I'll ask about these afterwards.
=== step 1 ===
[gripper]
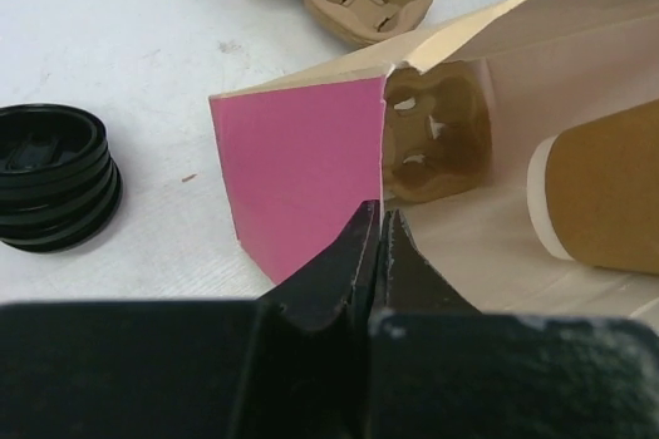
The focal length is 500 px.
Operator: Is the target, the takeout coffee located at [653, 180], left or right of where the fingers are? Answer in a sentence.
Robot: To center on the takeout coffee located at [653, 180], the arm must translate right.
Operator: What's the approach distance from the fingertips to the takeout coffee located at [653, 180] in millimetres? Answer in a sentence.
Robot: Measured along the approach axis, the fingertips are short of the takeout coffee located at [653, 180] by 28 mm.
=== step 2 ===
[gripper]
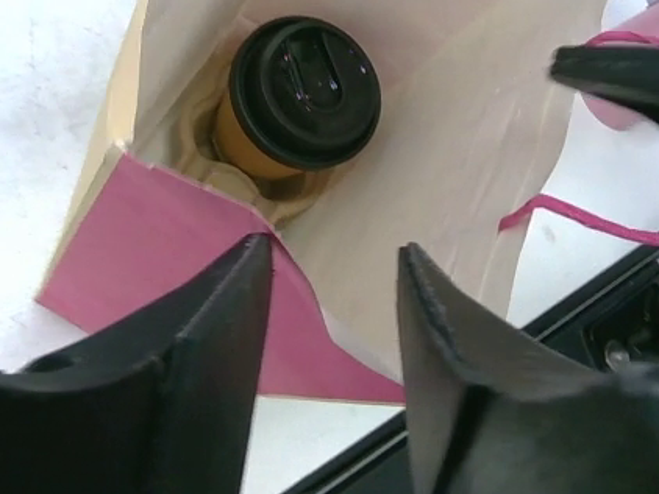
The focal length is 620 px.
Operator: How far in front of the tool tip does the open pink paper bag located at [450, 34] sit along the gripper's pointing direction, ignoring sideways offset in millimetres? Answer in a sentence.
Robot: In the pointing direction, the distance still to close between the jaws and the open pink paper bag located at [450, 34] is 186 mm.
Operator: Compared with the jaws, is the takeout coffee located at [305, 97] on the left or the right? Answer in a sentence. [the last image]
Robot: Measured against the claw, the takeout coffee located at [305, 97] lies left.
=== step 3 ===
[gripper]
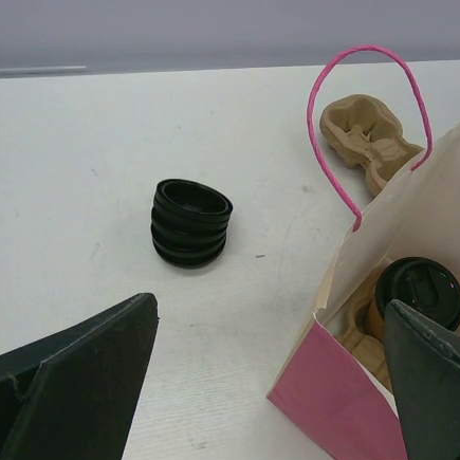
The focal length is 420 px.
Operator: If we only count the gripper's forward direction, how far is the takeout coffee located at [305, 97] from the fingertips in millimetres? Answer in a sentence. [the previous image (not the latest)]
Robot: Counting only the direction the gripper points, the takeout coffee located at [305, 97] is ahead of the jaw tips by 157 mm.
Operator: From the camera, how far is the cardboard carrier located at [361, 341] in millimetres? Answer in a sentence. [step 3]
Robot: The camera sees the cardboard carrier located at [361, 341] at a depth of 458 mm.
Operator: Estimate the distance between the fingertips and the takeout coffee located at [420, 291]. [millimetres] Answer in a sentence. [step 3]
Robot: The distance separating the takeout coffee located at [420, 291] from the fingertips is 289 mm.
